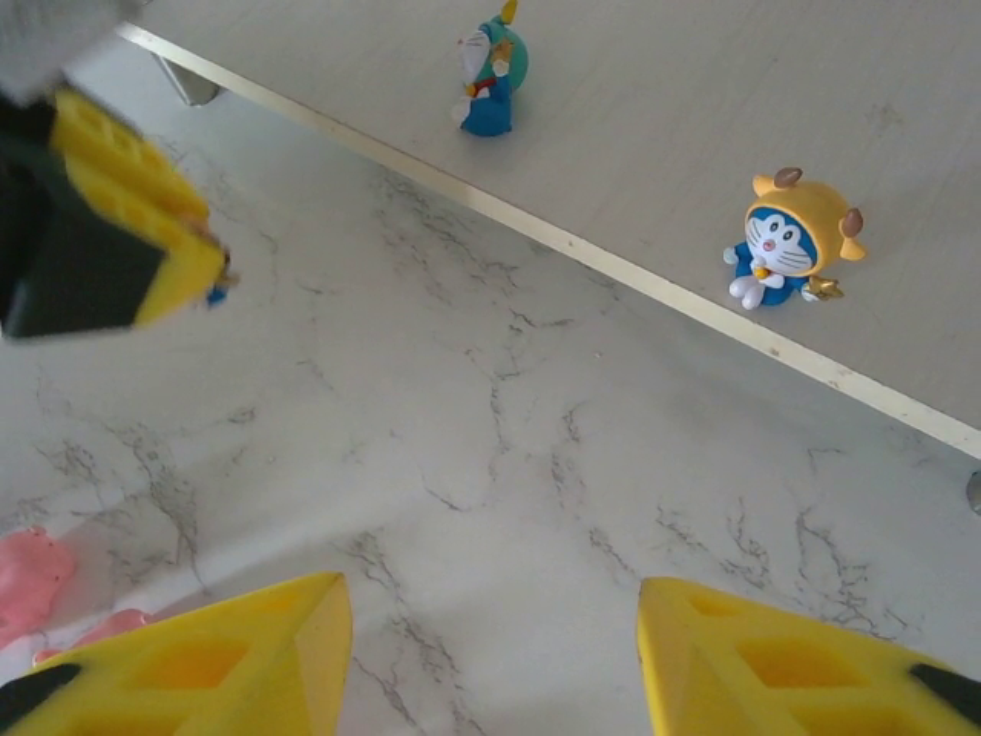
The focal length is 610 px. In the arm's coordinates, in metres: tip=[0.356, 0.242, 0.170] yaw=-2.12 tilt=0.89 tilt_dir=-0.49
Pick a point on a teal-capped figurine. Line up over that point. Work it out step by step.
Teal-capped figurine: pixel (495, 52)
Where the gripper would land: (525, 642)
Offset right in the image: about -0.005 m
Offset up in the image: about 0.200 m
Image right, in the arm's axes = (cos(yaw), sin(yaw)) = (cos(-2.12), sin(-2.12)) = (-0.522, -0.853)
Image up, in the arm's axes = (-sin(yaw), cos(yaw)) = (0.853, -0.522)
Move = offset right * image right + offset up * image up = -0.005 * (-0.522, -0.853) + 0.200 * (0.853, -0.522) = (0.173, -0.100) m
Target = tip + move = (0.356, 0.242) + (0.173, -0.100) = (0.529, 0.142) m
Length of the move = sqrt(0.173^2 + (-0.100)^2) = 0.200 m
Lined up before moving (within 0.02 m)? 0.200 >= 0.02, so no
